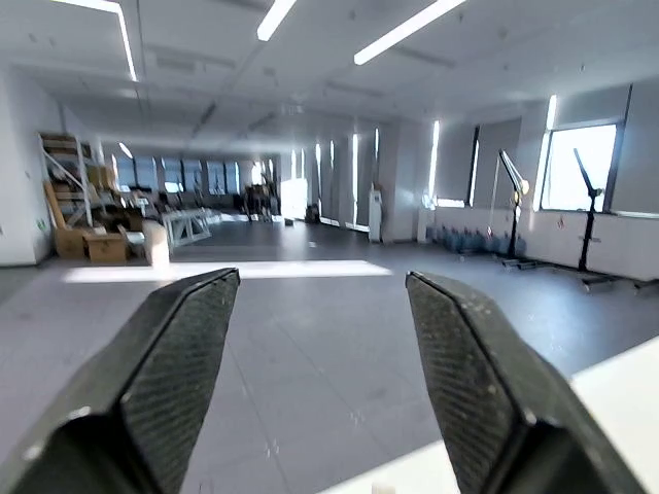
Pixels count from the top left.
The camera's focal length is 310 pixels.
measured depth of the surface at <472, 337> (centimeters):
6.1
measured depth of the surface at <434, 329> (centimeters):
7.9
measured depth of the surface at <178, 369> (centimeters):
6.5
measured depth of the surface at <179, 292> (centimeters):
7.2
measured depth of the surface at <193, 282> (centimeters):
7.9
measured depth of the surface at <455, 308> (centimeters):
6.8
